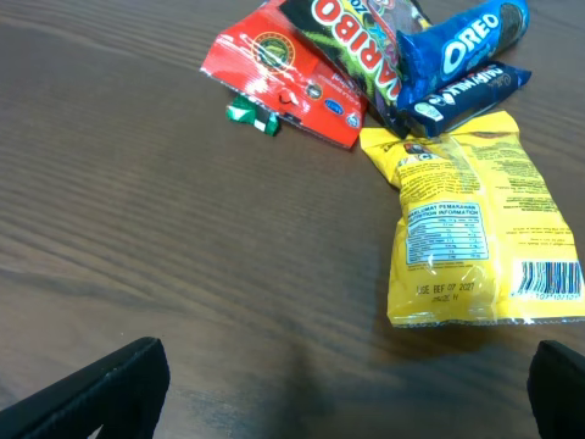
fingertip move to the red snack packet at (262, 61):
0.06 m left, 0.05 m up, 0.21 m forward
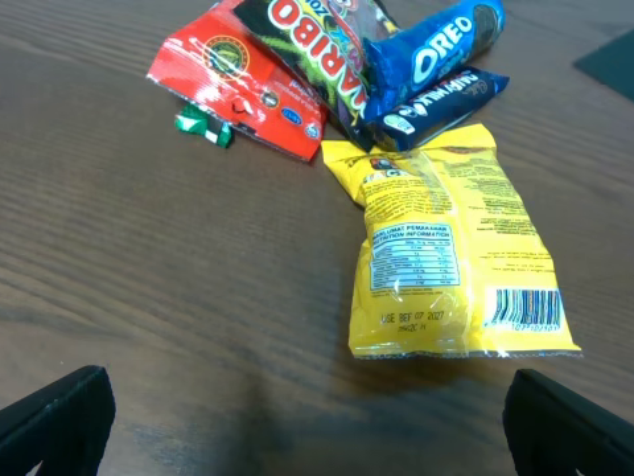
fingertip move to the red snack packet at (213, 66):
0.06 m left, 0.05 m up, 0.21 m forward
